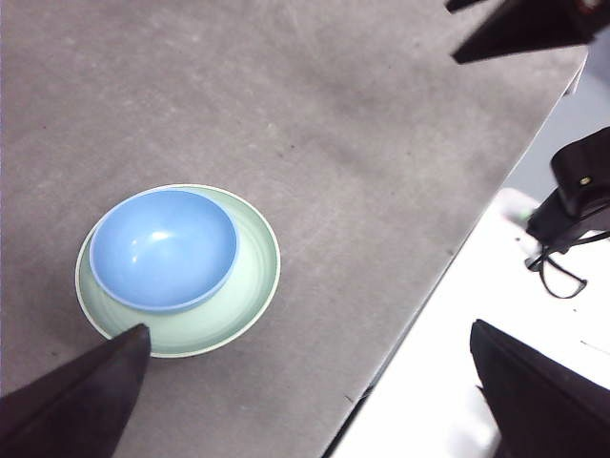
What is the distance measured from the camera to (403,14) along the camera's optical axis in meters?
0.807

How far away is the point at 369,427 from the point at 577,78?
0.766m

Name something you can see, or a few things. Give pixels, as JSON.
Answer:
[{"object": "looped cable", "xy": [544, 269]}]

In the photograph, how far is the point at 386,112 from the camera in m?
0.656

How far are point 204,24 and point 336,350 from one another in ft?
1.857

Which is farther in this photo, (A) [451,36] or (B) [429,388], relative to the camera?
(A) [451,36]

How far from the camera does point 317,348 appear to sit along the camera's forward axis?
443mm

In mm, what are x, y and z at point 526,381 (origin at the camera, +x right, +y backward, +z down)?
(46, -93, 32)

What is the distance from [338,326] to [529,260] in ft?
0.854

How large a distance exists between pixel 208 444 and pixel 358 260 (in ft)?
0.805

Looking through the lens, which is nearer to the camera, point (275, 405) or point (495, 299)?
point (275, 405)

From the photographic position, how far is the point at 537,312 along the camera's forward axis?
50.1 centimetres

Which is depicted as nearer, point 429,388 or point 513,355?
point 513,355

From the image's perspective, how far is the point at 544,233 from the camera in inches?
21.27

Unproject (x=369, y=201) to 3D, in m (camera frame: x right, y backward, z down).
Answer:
(0.074, -0.557, -0.036)

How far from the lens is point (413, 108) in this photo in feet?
2.200

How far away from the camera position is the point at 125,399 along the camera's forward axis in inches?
4.25

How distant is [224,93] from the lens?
62.6 centimetres
